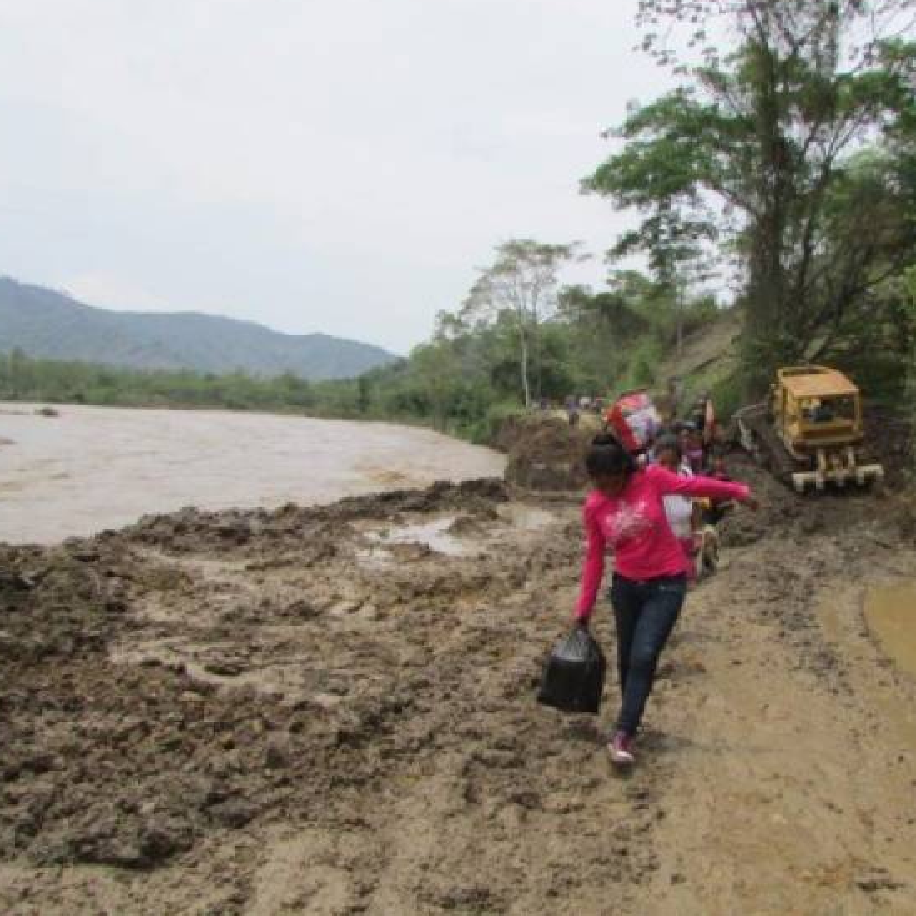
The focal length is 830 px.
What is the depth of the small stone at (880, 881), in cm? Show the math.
Edges: (855, 887), (902, 883)
Physical size ≈ 19.6 cm
Size in the image = √((902 - 855)² + (887 - 883)²) = 47 px
Distance from the camera = focal length · physical size / size in the image = 830 · 19.6 / 47 = 346.1 cm
